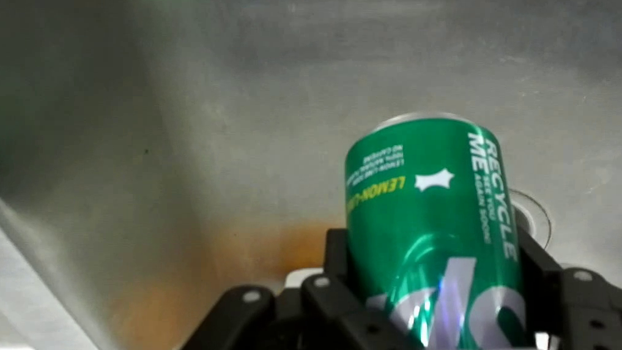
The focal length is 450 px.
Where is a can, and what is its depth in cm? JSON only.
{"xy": [424, 209], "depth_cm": 13.2}
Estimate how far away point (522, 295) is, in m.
0.132
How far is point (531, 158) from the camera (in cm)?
26.5
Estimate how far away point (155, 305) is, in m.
0.195
